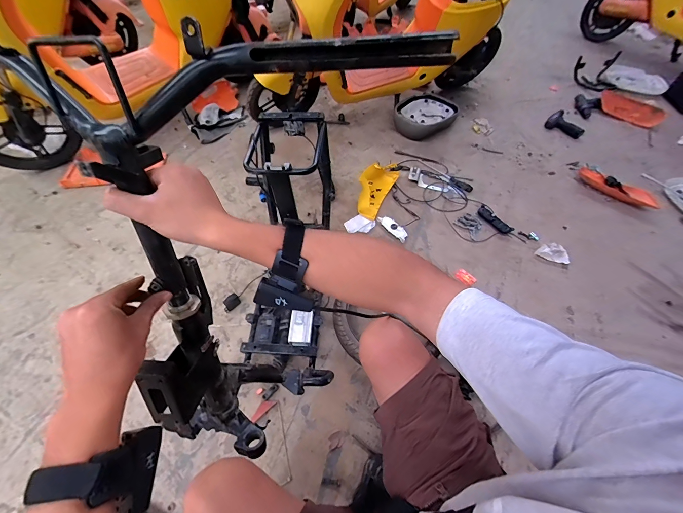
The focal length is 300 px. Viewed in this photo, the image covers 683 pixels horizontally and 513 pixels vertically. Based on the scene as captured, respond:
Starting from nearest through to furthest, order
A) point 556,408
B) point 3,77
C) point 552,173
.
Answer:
point 556,408, point 3,77, point 552,173

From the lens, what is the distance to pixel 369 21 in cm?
209.3

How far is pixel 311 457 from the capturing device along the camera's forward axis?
784 millimetres

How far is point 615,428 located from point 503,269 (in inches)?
42.79

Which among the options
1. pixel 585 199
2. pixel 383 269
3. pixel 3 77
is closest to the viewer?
pixel 383 269

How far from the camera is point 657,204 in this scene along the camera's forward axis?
140.2 cm

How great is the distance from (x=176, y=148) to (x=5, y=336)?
39.63 inches

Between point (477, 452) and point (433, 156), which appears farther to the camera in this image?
point (433, 156)

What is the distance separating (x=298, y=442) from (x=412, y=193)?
1.070 m

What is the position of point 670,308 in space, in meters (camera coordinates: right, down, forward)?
(1.238, 0.196, 1.115)

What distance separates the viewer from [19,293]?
3.377 feet

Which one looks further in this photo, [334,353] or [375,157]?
[375,157]

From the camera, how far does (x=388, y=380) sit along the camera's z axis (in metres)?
0.469

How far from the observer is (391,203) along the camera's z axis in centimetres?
130.0

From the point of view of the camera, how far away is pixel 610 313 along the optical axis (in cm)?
108.4

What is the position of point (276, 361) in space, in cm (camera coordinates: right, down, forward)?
(-18.7, 30.2, 85.0)

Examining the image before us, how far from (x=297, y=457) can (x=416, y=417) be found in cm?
49.6

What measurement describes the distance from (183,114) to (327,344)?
1.445m

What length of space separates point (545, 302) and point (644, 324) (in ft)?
1.171

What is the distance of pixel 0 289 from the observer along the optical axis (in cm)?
103.9

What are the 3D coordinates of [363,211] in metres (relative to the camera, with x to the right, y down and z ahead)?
(0.090, -0.188, 1.242)

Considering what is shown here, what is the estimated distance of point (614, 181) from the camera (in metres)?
1.519

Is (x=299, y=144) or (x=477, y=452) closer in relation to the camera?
(x=477, y=452)
